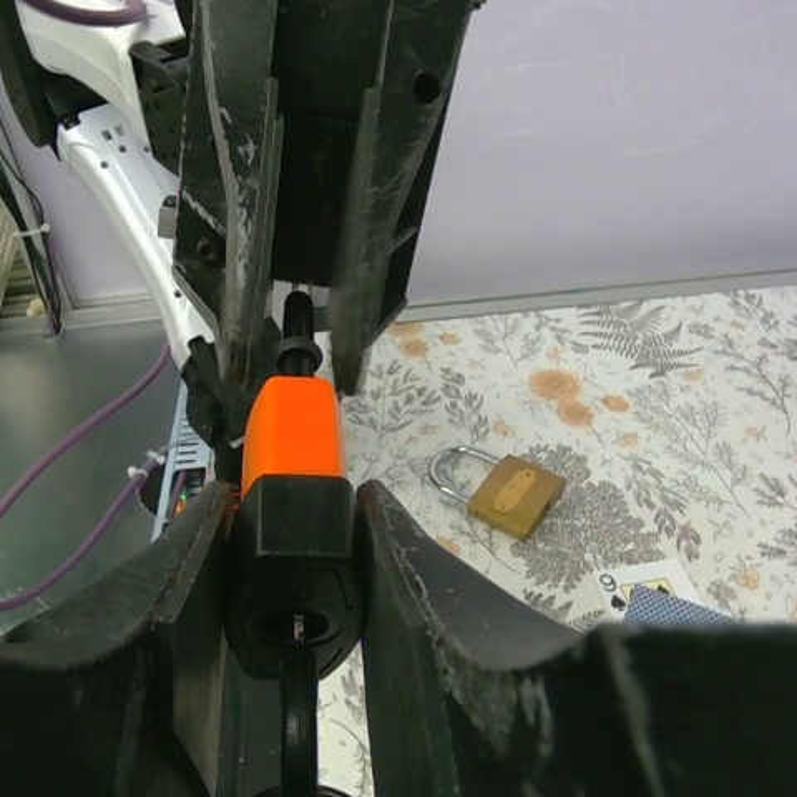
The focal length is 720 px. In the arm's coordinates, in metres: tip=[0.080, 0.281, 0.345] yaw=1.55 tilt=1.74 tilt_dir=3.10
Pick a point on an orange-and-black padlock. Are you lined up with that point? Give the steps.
Orange-and-black padlock: at (293, 435)
Where the gripper would land if lowered vertically: (295, 494)
Error right in the picture ~ 0.003 m
Error up in the picture ~ -0.011 m, ignoring height (the point only appears above the landing spot because of the viewpoint)
Picture right, in the arm's axes = (cos(yaw), sin(yaw)) = (cos(1.55), sin(1.55)) = (0.021, 1.000)
Picture up, in the arm's axes = (-sin(yaw), cos(yaw)) = (-1.000, 0.021)
Move = error right * picture right + error up * picture up = 0.003 * (0.021, 1.000) + (-0.011) * (-1.000, 0.021) = (0.011, 0.003) m
Goal = tip + move = (0.080, 0.281) + (0.011, 0.003) = (0.091, 0.284) m
Length of the move = sqrt(0.011**2 + 0.003**2) = 0.011 m
Lined up (within 0.02 m)? 0.011 < 0.02, so yes
